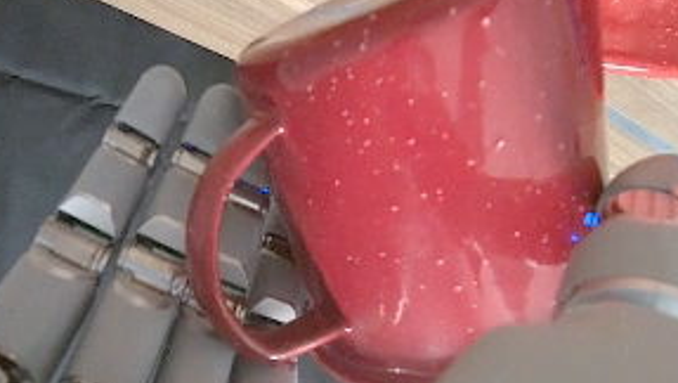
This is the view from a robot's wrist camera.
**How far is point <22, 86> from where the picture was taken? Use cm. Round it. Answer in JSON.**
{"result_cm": 46}

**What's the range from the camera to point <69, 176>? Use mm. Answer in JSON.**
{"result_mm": 491}

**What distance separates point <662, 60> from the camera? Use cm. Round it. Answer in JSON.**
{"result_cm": 29}

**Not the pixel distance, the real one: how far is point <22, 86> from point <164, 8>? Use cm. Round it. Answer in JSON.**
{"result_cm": 15}

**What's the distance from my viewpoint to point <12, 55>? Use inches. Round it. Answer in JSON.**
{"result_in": 18}

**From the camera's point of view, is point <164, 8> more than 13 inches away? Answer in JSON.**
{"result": true}

